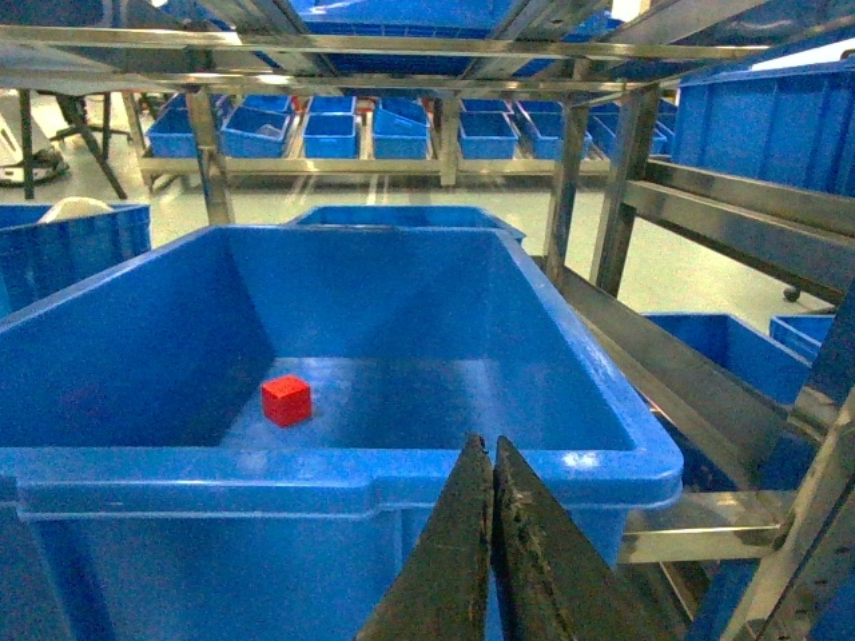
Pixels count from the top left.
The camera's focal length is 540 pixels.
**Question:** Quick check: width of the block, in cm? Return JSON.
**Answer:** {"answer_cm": 5.0}

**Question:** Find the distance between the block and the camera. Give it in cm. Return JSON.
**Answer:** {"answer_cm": 51.8}

